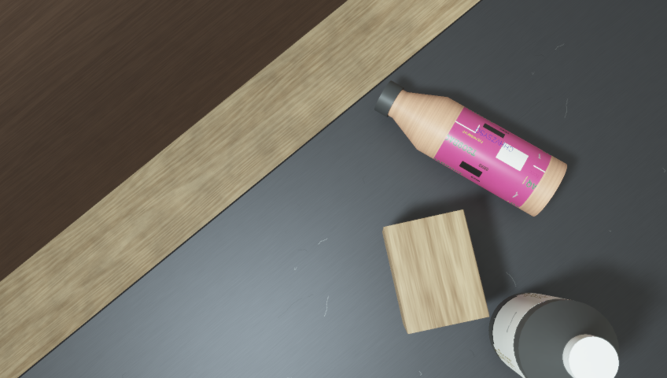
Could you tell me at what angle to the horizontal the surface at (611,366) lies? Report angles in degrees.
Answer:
0°.
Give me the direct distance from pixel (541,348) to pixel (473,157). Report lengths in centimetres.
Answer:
16.9 cm.
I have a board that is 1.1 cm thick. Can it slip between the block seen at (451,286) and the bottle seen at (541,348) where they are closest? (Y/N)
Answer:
Y.
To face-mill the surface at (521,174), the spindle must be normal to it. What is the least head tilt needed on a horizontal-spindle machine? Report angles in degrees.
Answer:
76°.
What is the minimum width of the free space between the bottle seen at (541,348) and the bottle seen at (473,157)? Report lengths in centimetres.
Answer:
6.5 cm.
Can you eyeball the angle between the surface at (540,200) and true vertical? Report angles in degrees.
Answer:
52°.
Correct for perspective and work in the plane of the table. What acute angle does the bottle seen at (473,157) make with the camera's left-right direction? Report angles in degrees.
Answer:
31°.
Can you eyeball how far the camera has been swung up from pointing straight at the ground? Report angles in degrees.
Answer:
8°.
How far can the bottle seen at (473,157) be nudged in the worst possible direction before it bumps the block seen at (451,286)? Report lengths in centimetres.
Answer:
3.3 cm.
